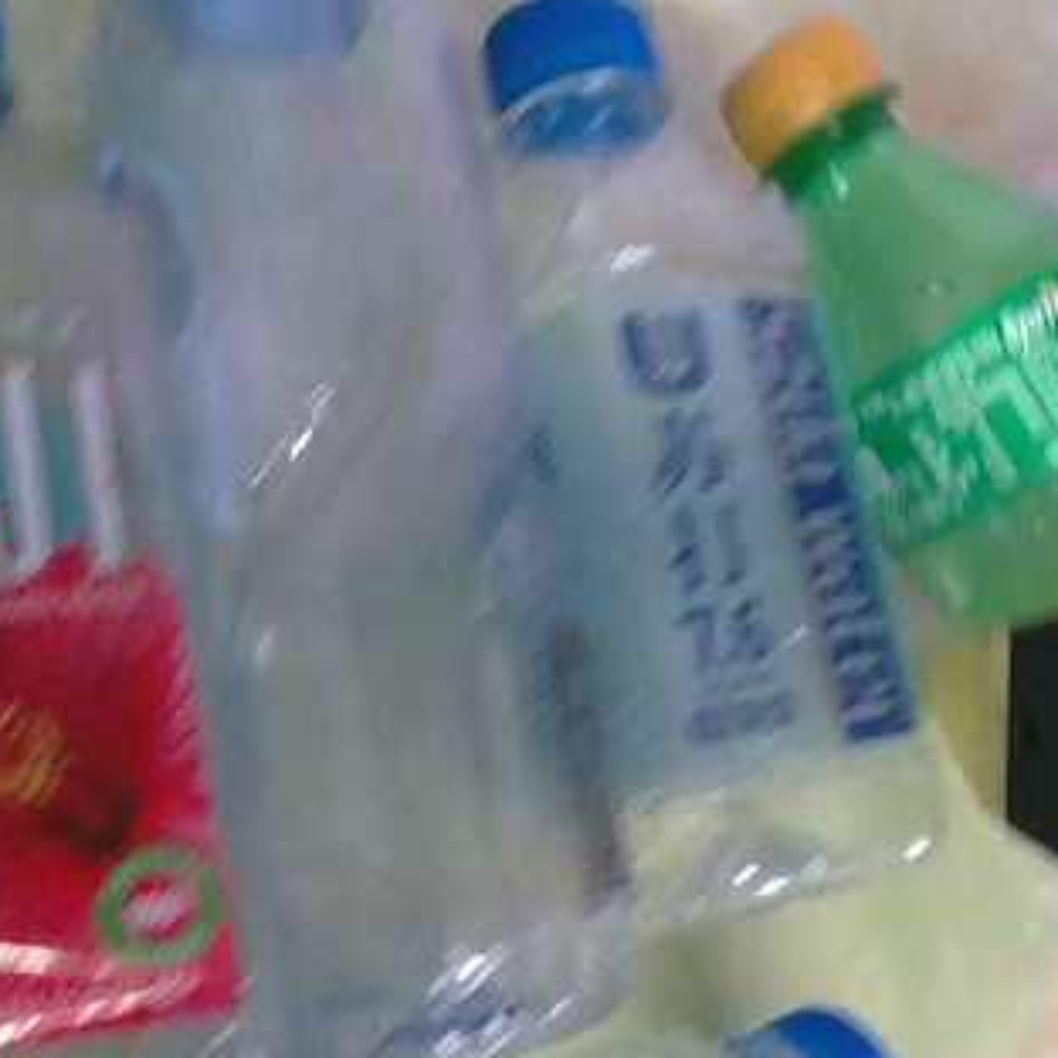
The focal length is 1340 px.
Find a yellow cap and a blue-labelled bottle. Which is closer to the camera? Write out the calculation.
Yellow cap: pixel (822, 66), depth: about 24.8 cm
Blue-labelled bottle: pixel (774, 771), depth: about 19.6 cm
Comparison: 19.6 < 24.8
Answer: blue-labelled bottle
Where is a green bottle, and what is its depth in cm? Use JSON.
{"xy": [1039, 479], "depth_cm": 23.7}
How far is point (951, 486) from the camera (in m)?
0.241
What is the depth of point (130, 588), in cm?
14.7
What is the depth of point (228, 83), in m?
0.178
